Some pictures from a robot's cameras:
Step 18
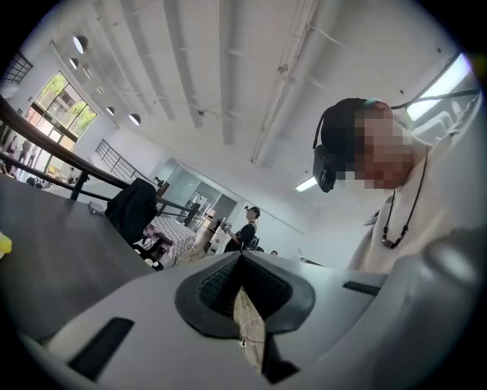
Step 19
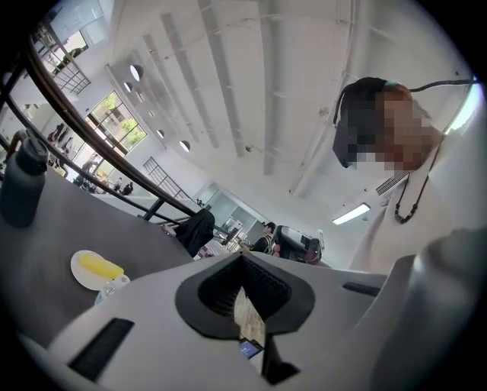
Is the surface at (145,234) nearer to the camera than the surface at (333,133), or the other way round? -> The surface at (145,234)
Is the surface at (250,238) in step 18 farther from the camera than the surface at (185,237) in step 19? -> Yes
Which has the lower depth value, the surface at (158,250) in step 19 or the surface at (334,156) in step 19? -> The surface at (158,250) in step 19
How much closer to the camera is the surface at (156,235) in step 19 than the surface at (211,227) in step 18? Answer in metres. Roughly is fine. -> 3.8 m
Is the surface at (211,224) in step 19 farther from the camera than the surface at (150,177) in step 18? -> No
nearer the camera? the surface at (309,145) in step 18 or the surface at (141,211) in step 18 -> The surface at (141,211) in step 18
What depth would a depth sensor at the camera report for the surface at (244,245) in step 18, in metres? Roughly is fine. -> 1.9 m
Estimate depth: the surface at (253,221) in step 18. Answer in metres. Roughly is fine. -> 2.0 m
